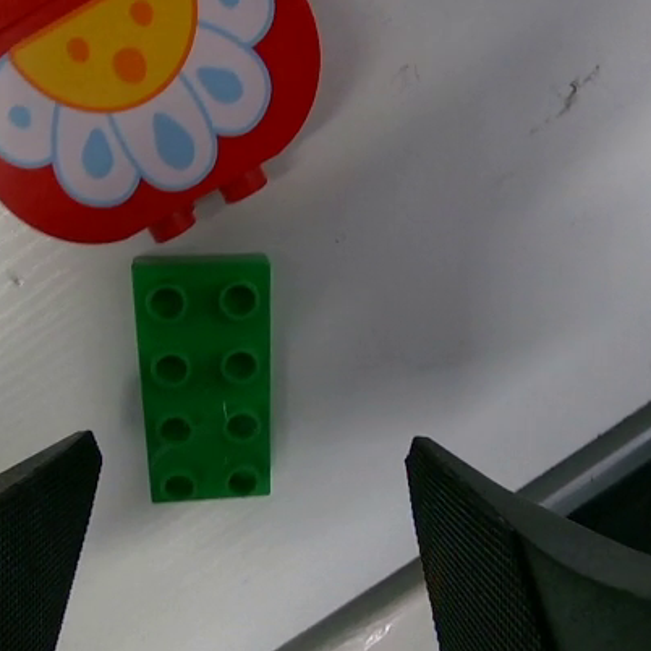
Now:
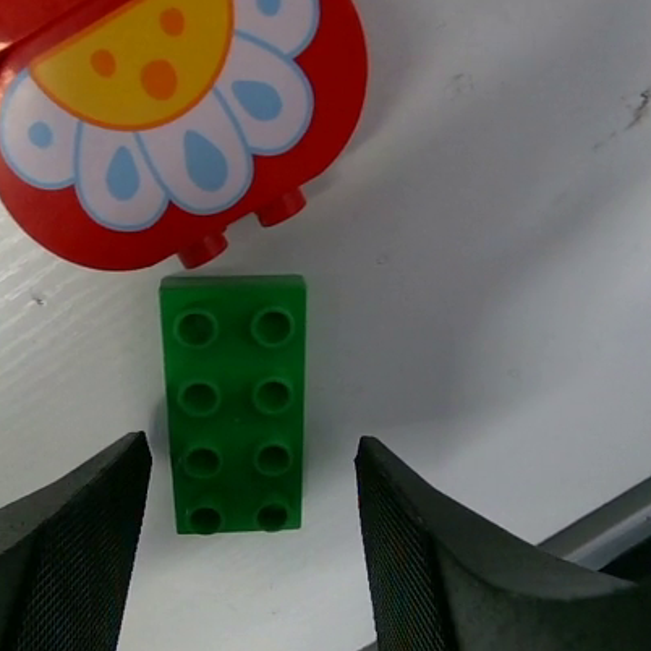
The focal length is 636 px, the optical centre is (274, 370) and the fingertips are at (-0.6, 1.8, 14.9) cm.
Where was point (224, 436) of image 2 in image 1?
[195, 406]
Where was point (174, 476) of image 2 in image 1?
[148, 447]
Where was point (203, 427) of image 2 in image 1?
[175, 397]
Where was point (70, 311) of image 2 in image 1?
[46, 291]
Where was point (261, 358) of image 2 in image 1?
[229, 331]
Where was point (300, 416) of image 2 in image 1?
[266, 386]
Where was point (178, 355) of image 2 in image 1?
[151, 329]
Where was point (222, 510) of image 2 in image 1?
[195, 478]
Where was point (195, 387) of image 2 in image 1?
[167, 359]
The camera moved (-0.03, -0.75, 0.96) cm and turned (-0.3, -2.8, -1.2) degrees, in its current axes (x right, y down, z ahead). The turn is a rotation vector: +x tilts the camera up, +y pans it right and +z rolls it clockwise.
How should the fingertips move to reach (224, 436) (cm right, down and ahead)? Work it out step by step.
In image 1: (195, 406)
Lens distortion: small
Without the rotation = (195, 406) rotated by (0.3, 2.8, 1.2) degrees = (226, 401)
Shift in y = 401 − 436 = -35 px
Pixels from centre = 401 − 370 = 31 px
Depth = (focal length × move down − pixels from centre × move ahead) ÷ shift = (636 × (-0.75) − 31 × 0.96) ÷ (-35) = (-477 − 29.76) ÷ (-35) = -506.76 ÷ (-35) = 14.5 cm
Right of the camera = (x − centre x) × depth ÷ focal length = (224 − 274) × 14.5 ÷ 636 = -1.1 cm
Down from the camera = (y − centre y) × depth ÷ focal length = (436 − 370) × 14.5 ÷ 636 = 1.5 cm
Offset = (right, down, depth) − fingertips = (-1.1, 1.5, 14.5) − (-0.6, 1.8, 14.9) = (-0.5, -0.3, -0.4) cm
Between the fingers? yes
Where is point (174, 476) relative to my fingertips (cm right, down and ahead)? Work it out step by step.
In image 1: (148, 447)
Lens distortion: small
Without the rotation = (148, 447) rotated by (0.3, 2.8, 1.2) degrees = (179, 441)
Shift in y = 441 − 476 = -35 px
Pixels from centre = 441 − 370 = 71 px
Depth = (focal length × move down − pixels from centre × move ahead) ÷ shift = (636 × (-0.75) − 71 × 0.96) ÷ (-35) = (-477 − 68.16) ÷ (-35) = -545.16 ÷ (-35) = 15.6 cm
Right of the camera = (x − centre x) × depth ÷ focal length = (174 − 274) × 15.6 ÷ 636 = -2.5 cm
Down from the camera = (y − centre y) × depth ÷ focal length = (476 − 370) × 15.6 ÷ 636 = 2.6 cm
Offset = (right, down, depth) − fingertips = (-2.5, 2.6, 15.6) − (-0.6, 1.8, 14.9) = (-1.9, 0.8, 0.7) cm
Between the fingers? maybe
